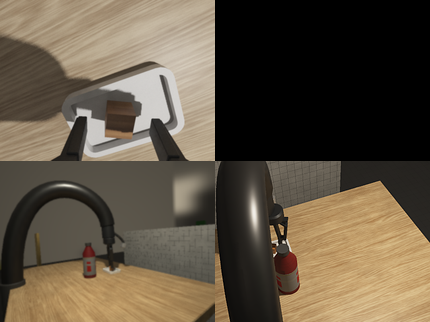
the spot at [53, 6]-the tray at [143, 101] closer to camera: The spot at [53, 6].
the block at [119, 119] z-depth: 4 inches.
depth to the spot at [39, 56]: 5 inches.
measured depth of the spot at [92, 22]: 4 inches.
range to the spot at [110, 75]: 5 inches.
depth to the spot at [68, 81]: 5 inches.
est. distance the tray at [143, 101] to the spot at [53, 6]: 4 inches.
